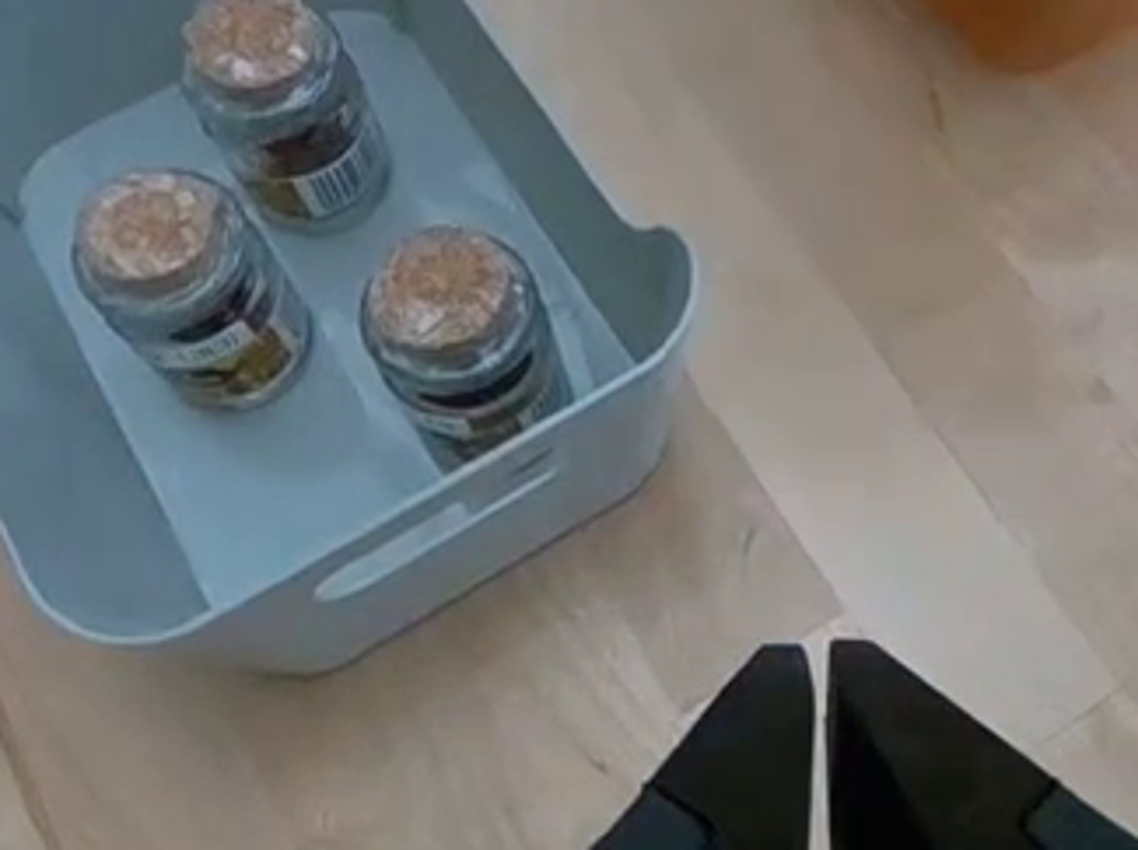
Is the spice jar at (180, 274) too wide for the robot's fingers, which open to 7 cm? no
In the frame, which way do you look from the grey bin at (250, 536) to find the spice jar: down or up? up
